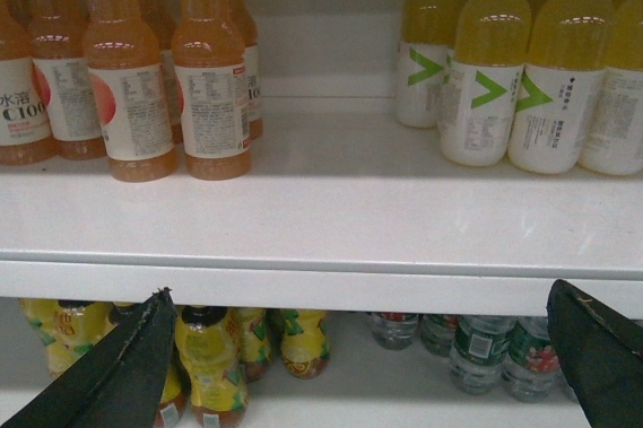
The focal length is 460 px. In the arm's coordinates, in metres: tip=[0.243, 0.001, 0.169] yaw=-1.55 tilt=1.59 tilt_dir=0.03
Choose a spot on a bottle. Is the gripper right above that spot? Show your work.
Bottle: pixel (120, 44)
Where the gripper would land: below the picture
Offset right in the picture ~ -0.172 m
Offset up in the picture ~ 0.323 m
Picture right, in the arm's axes = (cos(yaw), sin(yaw)) = (cos(-1.55), sin(-1.55)) = (0.021, -1.000)
Picture up, in the arm's axes = (-sin(yaw), cos(yaw)) = (1.000, 0.021)
Move = offset right * picture right + offset up * picture up = -0.172 * (0.021, -1.000) + 0.323 * (1.000, 0.021) = (0.319, 0.179) m
Target = tip + move = (0.243, 0.001) + (0.319, 0.179) = (0.562, 0.180) m
Distance to move = sqrt(0.319**2 + 0.179**2) = 0.366 m
Lined up (within 0.02 m)? 0.366 >= 0.02, so no
